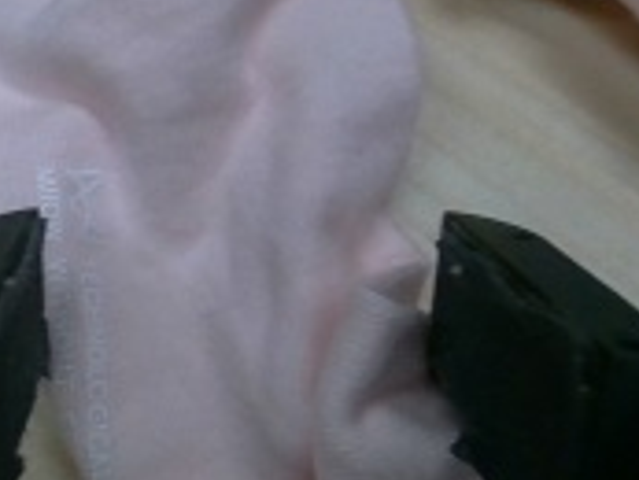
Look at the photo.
Operator: Which is the far one, point (445, 64) or point (282, 64)? Answer in a sentence.
Robot: My answer is point (445, 64).
Operator: camera to point (182, 345) distance pls
Tell me briefly.
Robot: 9.7 centimetres or so.
Operator: If I'm looking through this camera, how far away is point (459, 378)? Answer in a sentence.
Robot: The depth is 9.4 centimetres.
Operator: Tell me how far into the scene point (334, 467) sits, measured from the camera. Tell me briefly.
Robot: 9.3 centimetres or so.
Operator: How far off is point (397, 145) from whoever took this picture? Answer in a sentence.
Robot: Its depth is about 11.0 centimetres.
Operator: 19 centimetres — is point (267, 341) closer than that to the camera? (Y/N)
Robot: Y
